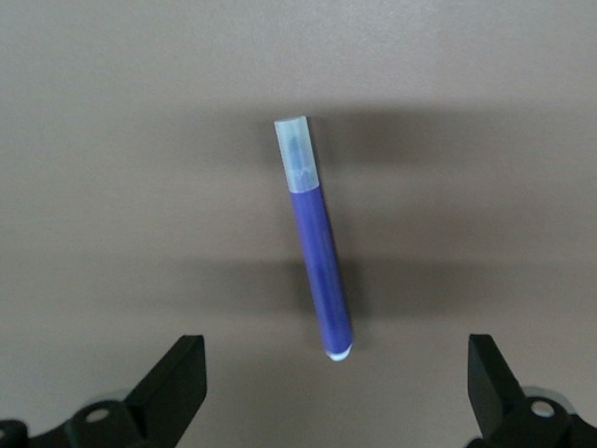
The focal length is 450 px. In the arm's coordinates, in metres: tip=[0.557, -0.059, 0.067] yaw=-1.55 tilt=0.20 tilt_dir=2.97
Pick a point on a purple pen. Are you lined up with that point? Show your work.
Purple pen: at (317, 240)
Where the gripper would land: (350, 257)
Offset right in the image ≈ -0.015 m
Offset up in the image ≈ 0.014 m
Image right, in the arm's axes = (cos(yaw), sin(yaw)) = (cos(-1.55), sin(-1.55)) = (0.021, -1.000)
Image up, in the arm's axes = (-sin(yaw), cos(yaw)) = (1.000, 0.021)
Move = offset right × image right + offset up × image up = -0.015 × (0.021, -1.000) + 0.014 × (1.000, 0.021) = (0.014, 0.015) m
Target = tip + move = (0.557, -0.059) + (0.014, 0.015) = (0.571, -0.044) m
Length of the move = √(0.014² + 0.015²) = 0.021 m
Lined up (within 0.02 m)? 0.021 ≥ 0.02, so no
